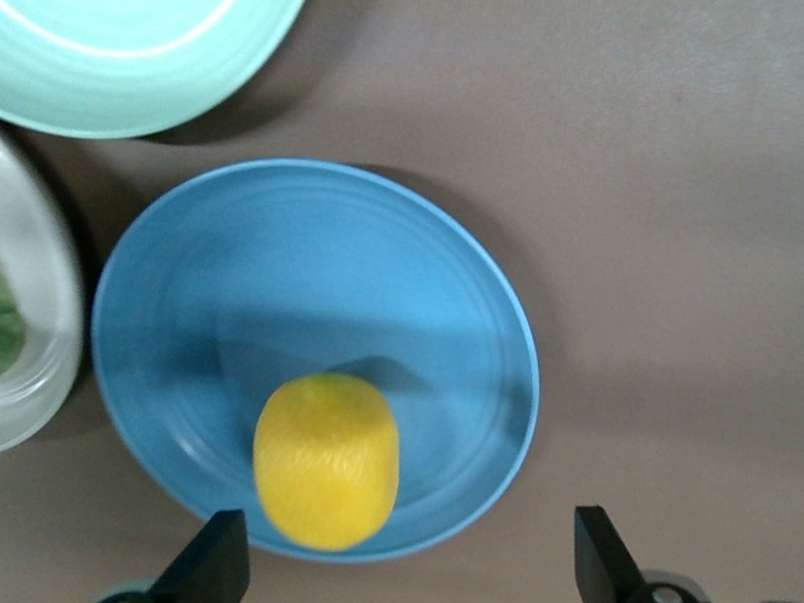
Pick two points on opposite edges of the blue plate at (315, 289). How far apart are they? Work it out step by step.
Real size ≈ 19.0 cm
Opposite edges: (112, 252), (520, 467)
Apparent size = √((520 − 112)² + (467 − 252)²) = 461 px
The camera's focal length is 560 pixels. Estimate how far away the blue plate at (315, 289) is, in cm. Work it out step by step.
Distance from the camera = focal length × real size / apparent size = 560 × 19.0 / 461 = 23.1 cm
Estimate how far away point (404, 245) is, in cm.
23.1
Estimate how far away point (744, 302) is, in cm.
23.6
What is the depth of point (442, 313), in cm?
24.2
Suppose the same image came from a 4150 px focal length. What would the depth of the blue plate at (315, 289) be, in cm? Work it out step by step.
Distance from the camera = focal length × real size / apparent size = 4150 × 19.0 / 461 = 171.0 cm
